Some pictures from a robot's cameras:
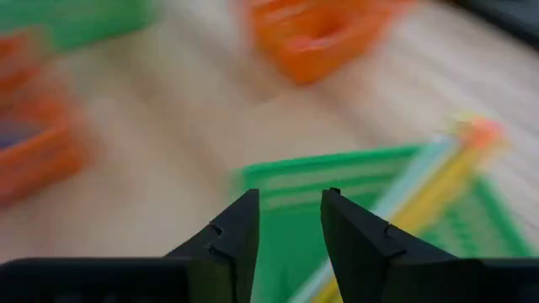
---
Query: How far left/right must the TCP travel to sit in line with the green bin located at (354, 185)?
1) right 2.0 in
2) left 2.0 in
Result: 1
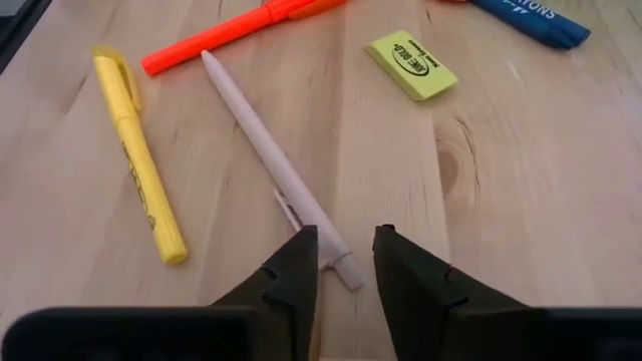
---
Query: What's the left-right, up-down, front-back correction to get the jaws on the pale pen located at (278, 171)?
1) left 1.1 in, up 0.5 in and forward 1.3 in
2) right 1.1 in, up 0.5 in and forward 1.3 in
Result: 1
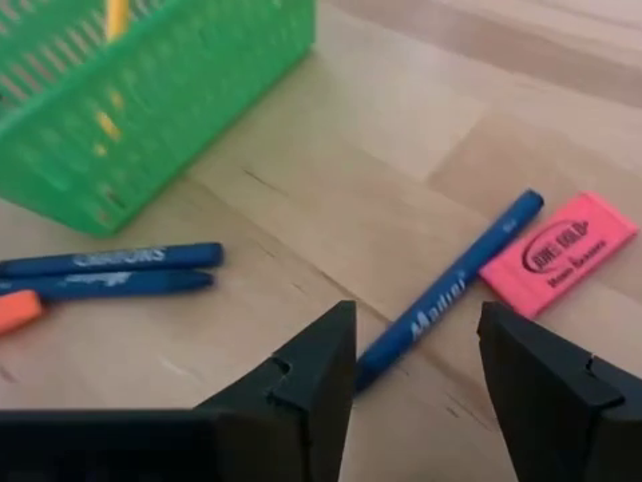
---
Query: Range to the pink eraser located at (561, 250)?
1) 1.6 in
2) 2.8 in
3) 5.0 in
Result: 3
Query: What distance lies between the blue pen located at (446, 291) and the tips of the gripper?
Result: 0.8 in
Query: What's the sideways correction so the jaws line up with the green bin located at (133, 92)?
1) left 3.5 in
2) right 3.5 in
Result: 1
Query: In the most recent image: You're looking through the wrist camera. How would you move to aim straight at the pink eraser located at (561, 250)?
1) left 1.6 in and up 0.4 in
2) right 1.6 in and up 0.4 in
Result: 2
